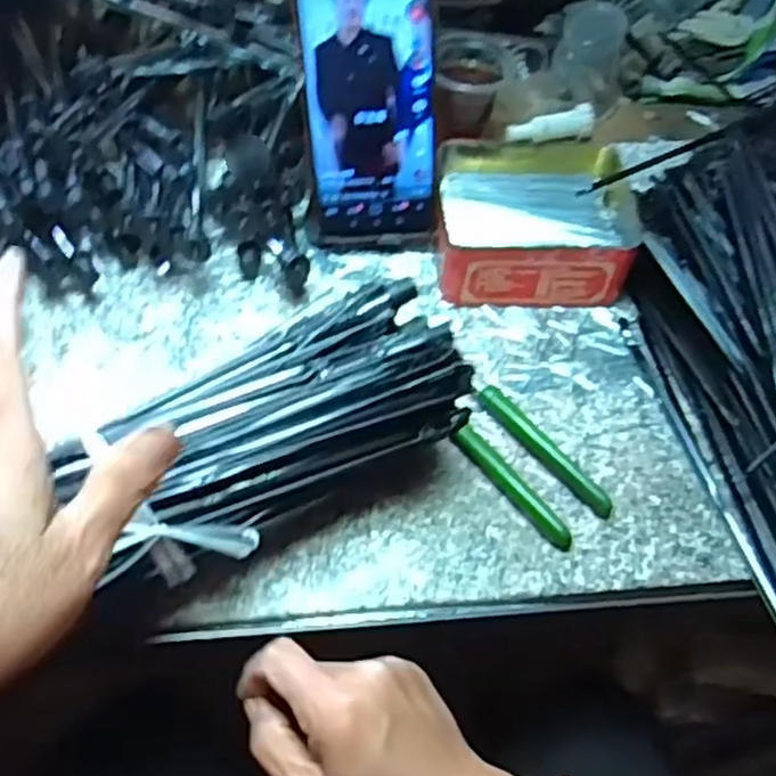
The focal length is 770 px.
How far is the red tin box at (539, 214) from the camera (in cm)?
50.4
